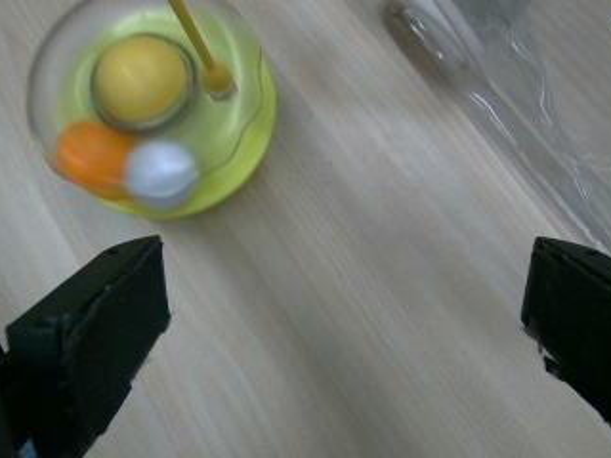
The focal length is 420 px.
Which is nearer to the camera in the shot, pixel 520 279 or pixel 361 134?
pixel 520 279

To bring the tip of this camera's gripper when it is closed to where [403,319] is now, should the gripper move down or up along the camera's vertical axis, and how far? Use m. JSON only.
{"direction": "down", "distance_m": 0.034}

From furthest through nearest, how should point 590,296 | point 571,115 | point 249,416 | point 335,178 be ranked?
point 571,115 → point 335,178 → point 249,416 → point 590,296

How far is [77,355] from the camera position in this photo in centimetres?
6.3

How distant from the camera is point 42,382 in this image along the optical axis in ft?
0.20

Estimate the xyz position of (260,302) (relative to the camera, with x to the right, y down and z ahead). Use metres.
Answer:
(-0.020, 0.033, 0.189)

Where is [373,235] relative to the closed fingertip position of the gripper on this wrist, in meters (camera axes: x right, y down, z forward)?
(0.024, -0.003, 0.093)

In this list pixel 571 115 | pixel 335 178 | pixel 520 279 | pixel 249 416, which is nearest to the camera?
pixel 249 416

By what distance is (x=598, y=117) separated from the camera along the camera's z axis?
0.24m

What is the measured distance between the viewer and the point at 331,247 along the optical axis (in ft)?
0.66

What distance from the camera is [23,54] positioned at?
0.26 meters

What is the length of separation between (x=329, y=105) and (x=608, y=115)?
6.59 inches

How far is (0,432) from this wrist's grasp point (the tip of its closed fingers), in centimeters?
7.9

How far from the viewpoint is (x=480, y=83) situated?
256 millimetres

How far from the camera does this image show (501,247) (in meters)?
0.20

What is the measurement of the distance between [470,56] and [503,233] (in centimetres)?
13.1

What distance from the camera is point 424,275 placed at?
19.6 cm

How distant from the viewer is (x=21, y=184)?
217 millimetres

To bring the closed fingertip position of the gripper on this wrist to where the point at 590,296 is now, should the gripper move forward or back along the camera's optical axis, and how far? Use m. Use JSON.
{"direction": "back", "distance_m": 0.037}

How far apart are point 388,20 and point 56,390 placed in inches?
11.49

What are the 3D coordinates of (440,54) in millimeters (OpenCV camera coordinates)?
(88, -114, 268)

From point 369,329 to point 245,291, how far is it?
59 millimetres

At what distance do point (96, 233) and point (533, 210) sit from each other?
0.725 ft

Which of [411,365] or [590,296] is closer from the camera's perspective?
[590,296]

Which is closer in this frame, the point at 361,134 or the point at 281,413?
the point at 281,413

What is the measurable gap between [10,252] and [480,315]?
0.22m

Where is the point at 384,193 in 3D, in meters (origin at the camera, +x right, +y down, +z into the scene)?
(0.041, -0.018, 0.217)
